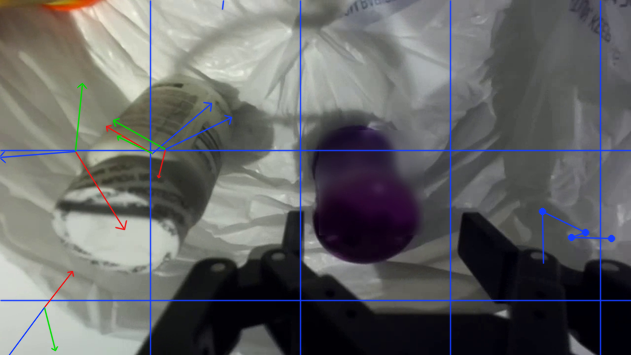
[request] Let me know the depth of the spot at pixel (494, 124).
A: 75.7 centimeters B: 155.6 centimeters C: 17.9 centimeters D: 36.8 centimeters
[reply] C: 17.9 centimeters
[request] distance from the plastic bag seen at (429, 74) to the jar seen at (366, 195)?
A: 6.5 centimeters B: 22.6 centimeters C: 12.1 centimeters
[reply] A: 6.5 centimeters
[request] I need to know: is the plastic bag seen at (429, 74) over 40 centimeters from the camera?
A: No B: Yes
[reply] A: No
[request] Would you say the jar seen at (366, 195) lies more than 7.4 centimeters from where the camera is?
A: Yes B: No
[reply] A: Yes
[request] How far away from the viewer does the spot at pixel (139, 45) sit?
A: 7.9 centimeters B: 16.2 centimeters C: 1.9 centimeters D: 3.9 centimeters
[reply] B: 16.2 centimeters
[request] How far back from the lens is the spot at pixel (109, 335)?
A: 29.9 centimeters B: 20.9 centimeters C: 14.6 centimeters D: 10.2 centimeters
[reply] C: 14.6 centimeters
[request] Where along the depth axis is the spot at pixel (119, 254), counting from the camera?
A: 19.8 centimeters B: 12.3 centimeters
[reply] B: 12.3 centimeters
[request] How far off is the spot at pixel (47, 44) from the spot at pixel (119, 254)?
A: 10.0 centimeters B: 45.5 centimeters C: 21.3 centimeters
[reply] A: 10.0 centimeters
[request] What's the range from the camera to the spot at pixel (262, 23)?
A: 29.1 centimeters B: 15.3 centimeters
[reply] B: 15.3 centimeters
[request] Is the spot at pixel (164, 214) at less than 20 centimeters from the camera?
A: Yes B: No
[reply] A: Yes
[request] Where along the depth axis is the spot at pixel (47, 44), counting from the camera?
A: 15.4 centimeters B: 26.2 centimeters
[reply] A: 15.4 centimeters
